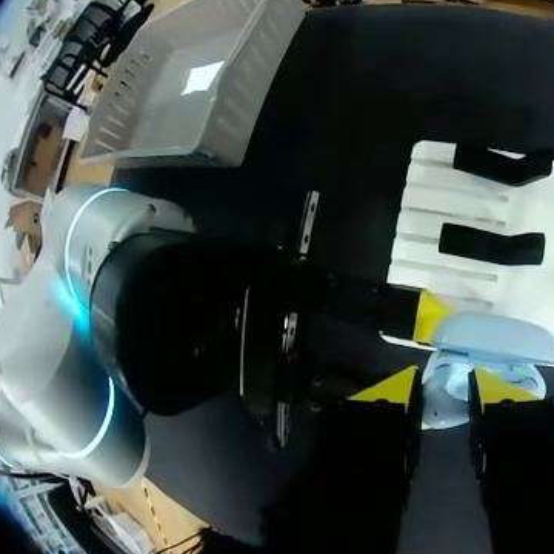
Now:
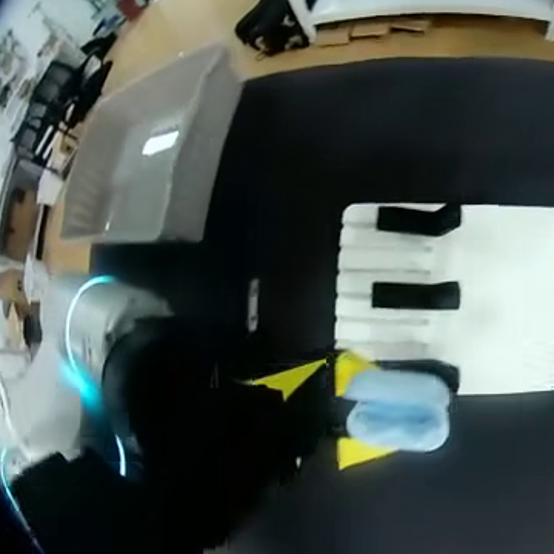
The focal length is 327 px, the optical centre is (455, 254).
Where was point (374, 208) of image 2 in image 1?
[450, 147]
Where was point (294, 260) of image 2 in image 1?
[348, 194]
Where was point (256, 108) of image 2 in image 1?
[317, 37]
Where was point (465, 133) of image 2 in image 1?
[549, 89]
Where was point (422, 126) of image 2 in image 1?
[505, 75]
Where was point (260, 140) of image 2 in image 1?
[322, 67]
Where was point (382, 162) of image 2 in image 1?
[460, 103]
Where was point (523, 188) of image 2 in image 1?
out of view
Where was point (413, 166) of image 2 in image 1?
[493, 112]
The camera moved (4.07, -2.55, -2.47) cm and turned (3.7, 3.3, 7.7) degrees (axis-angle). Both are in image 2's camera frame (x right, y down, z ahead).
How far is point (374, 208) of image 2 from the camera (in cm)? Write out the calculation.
Same point in image 1: (450, 147)
Lens distortion: small
Corrected for the turn = (450, 147) rotated by (-3.7, -3.3, -7.7) degrees = (419, 172)
Disparity in x = 419 − 374 = 45 px
Pixels from centre = 419 − 455 = -36 px
Depth = (focal length × move right − pixels from centre × move ahead) / disparity = (327 × 4.07 − (-36) × (-2.47)) / 45 = (1330.89 − 88.92) / 45 = 1241.97 / 45 = 27.6 cm
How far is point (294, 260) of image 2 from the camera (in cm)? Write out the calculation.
Same point in image 1: (348, 194)
Lens distortion: too large to triangulate
Depth ≈ 27.0 cm
